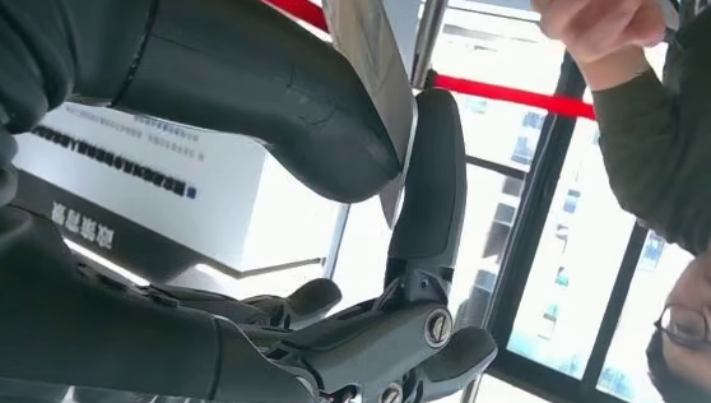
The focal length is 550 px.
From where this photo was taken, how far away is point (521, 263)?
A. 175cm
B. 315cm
B. 315cm

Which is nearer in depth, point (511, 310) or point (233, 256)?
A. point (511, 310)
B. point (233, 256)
B. point (233, 256)

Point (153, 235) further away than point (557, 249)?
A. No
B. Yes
A. No

